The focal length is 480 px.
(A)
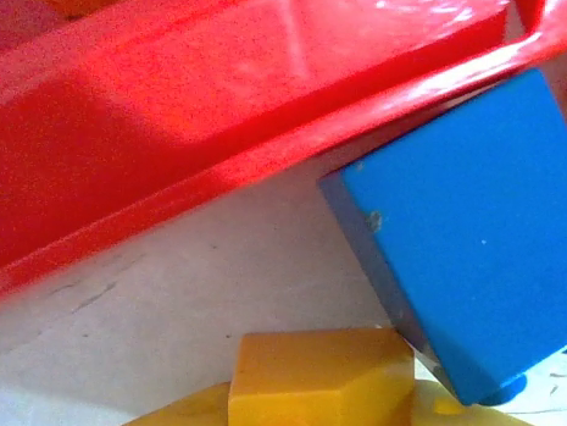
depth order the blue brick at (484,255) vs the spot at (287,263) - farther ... spot at (287,263)
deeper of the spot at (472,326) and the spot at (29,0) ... spot at (29,0)
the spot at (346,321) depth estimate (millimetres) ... 96
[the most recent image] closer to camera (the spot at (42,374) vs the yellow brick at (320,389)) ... yellow brick at (320,389)
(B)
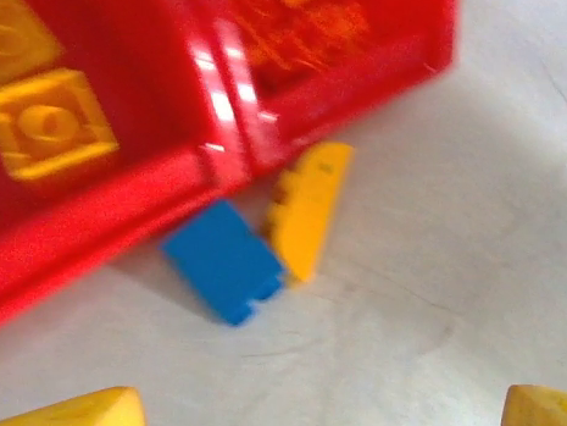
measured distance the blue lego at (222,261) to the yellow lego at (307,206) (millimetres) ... 41
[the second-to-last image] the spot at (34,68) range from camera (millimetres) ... 49
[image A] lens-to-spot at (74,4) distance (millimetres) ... 86
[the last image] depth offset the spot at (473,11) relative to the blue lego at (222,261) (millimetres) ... 102
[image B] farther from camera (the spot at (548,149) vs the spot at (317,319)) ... spot at (548,149)
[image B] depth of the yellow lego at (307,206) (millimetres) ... 197
